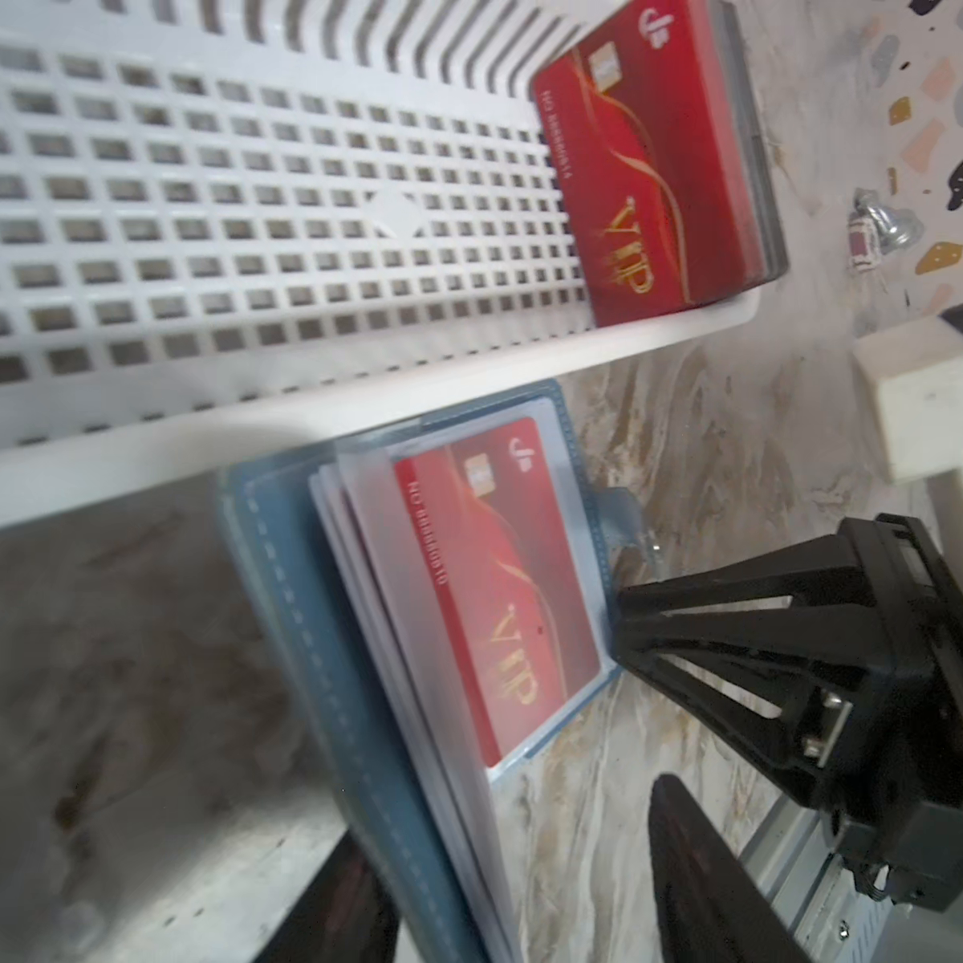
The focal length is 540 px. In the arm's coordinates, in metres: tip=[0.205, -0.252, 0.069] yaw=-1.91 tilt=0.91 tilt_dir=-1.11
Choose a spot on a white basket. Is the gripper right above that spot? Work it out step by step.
White basket: pixel (117, 218)
Spot straight below the gripper: (365, 745)
Error right in the image ≈ -0.060 m
Error up in the image ≈ 0.106 m
Image right, in the arm's axes = (cos(yaw), sin(yaw)) = (cos(-1.91), sin(-1.91)) = (-0.333, -0.943)
Image up, in the arm's axes = (-sin(yaw), cos(yaw)) = (0.943, -0.333)
Move = error right · image right + error up · image up = -0.060 · (-0.333, -0.943) + 0.106 · (0.943, -0.333) = (0.120, 0.021) m
New position = tip + move = (0.205, -0.252) + (0.120, 0.021) = (0.325, -0.231) m
Distance to move = √(0.120² + 0.021²) = 0.122 m
Lined up (within 0.02 m)? 0.122 ≥ 0.02, so no
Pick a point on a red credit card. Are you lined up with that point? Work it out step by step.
Red credit card: pixel (481, 503)
Spot straight below the gripper: (365, 745)
Error right in the image ≈ 0.028 m
Error up in the image ≈ 0.060 m
Image right, in the arm's axes = (cos(yaw), sin(yaw)) = (cos(-1.91), sin(-1.91)) = (-0.333, -0.943)
Image up, in the arm's axes = (-sin(yaw), cos(yaw)) = (0.943, -0.333)
Move = error right · image right + error up · image up = 0.028 · (-0.333, -0.943) + 0.060 · (0.943, -0.333) = (0.047, -0.046) m
New position = tip + move = (0.205, -0.252) + (0.047, -0.046) = (0.252, -0.298) m
Distance to move = √(0.047² + (-0.046)²) = 0.066 m
Lined up (within 0.02 m)? 0.066 ≥ 0.02, so no
